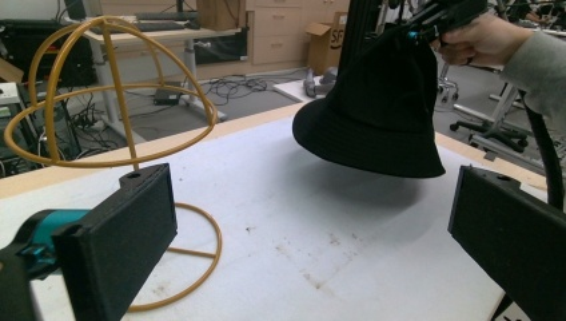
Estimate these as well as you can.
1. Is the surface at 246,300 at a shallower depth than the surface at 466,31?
Yes
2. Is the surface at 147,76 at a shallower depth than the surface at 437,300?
No
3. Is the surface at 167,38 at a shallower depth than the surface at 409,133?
No
